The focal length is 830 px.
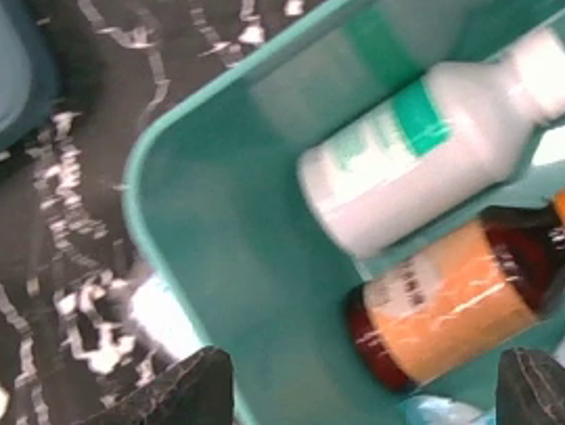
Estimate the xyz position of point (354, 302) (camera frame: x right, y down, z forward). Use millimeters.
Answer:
(26, 32, 289)

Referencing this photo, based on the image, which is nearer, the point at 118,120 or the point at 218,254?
the point at 218,254

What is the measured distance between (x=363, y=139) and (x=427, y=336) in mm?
70

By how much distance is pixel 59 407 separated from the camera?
15.42 inches

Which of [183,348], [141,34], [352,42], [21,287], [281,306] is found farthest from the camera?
[21,287]

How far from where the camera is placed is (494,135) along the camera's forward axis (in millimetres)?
265

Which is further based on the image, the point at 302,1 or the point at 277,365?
the point at 302,1

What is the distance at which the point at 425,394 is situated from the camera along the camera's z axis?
31.1cm

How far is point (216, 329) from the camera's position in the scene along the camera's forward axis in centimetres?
22.4

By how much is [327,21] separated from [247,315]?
0.087 metres

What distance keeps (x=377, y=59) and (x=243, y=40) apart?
0.364ft

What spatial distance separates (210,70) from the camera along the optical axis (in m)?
0.353

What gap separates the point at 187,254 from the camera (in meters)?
0.232

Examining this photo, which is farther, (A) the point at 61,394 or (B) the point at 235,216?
(A) the point at 61,394

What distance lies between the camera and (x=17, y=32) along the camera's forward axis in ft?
1.183

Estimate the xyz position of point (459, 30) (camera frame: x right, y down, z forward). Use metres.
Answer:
(0.056, -0.057, 0.259)

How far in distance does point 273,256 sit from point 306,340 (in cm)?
3.0

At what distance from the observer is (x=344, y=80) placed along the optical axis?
0.250m

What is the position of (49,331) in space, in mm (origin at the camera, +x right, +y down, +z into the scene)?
(-105, 55, 392)

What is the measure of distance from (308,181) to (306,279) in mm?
34

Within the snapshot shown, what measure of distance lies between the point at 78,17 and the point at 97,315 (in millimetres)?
130

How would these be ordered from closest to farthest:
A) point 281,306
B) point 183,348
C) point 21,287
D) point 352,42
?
1. point 352,42
2. point 281,306
3. point 183,348
4. point 21,287

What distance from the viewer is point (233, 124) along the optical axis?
0.784 feet
